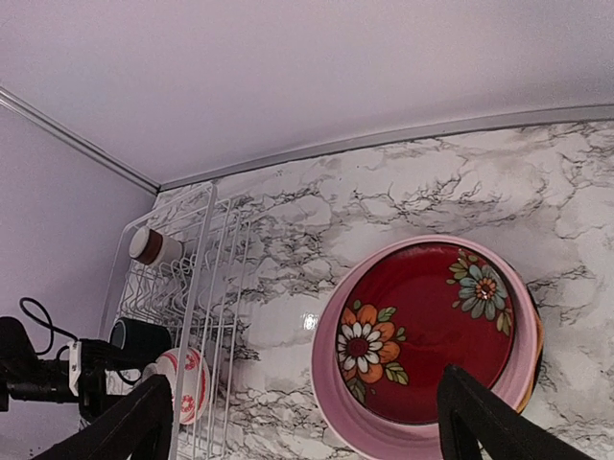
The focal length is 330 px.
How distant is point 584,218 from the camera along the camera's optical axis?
24.5cm

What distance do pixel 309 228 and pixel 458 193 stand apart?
210 millimetres

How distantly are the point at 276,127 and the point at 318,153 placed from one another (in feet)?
0.274

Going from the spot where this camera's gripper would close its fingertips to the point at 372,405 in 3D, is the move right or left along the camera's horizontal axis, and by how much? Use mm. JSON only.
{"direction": "right", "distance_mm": 58}

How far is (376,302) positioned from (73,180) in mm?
845

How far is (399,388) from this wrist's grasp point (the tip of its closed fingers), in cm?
18.7

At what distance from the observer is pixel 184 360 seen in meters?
0.352

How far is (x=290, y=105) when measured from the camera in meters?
0.476

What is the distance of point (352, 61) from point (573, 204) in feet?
0.987

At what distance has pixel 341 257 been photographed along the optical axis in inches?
16.33

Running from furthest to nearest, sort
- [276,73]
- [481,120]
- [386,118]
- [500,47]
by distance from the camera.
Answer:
1. [386,118]
2. [276,73]
3. [481,120]
4. [500,47]

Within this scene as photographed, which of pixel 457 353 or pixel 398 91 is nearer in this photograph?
pixel 457 353

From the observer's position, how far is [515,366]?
186 mm

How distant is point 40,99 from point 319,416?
87.9cm

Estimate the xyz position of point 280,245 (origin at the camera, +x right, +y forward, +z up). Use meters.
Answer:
(-0.027, 0.488, -0.027)

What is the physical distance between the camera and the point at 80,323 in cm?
72.4

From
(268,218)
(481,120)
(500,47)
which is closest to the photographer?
(500,47)

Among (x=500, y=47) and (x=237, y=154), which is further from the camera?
(x=237, y=154)

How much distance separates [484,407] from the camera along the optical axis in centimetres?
6.6

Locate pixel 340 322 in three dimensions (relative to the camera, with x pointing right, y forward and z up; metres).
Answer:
(0.038, 0.299, -0.089)

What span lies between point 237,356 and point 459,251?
13.28 inches

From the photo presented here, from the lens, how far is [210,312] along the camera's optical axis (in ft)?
1.721

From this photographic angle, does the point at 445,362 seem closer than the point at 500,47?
Yes

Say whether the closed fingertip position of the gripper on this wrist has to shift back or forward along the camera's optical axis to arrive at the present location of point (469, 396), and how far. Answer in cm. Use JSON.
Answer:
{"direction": "back", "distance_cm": 2.0}

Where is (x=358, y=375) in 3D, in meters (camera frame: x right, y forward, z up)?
(0.052, 0.267, -0.129)

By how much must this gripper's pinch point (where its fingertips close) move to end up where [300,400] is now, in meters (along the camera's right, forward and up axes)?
(0.000, 0.266, -0.156)

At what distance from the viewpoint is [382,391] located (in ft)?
0.812
